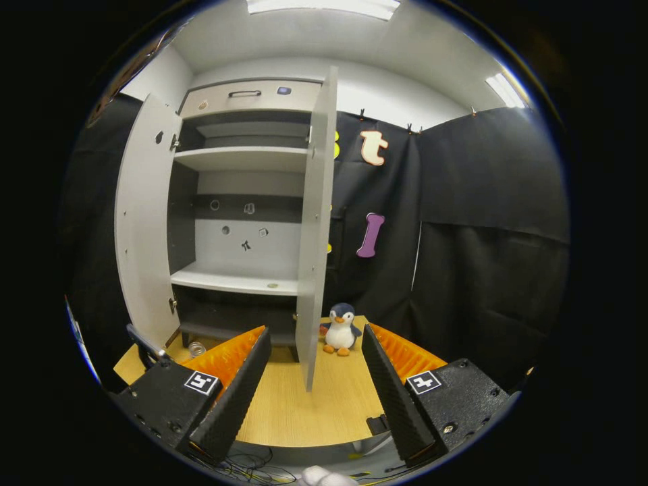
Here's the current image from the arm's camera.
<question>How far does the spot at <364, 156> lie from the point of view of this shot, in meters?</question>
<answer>1.057 m</answer>
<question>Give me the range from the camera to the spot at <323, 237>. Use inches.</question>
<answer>12.6 in</answer>
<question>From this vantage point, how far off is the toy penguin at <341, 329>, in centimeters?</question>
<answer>69.2 cm</answer>
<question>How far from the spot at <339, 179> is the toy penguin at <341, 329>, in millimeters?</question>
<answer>840 mm</answer>
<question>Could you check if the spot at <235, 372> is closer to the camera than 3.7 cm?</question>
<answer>no</answer>
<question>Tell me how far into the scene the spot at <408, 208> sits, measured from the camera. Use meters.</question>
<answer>1.186 m</answer>
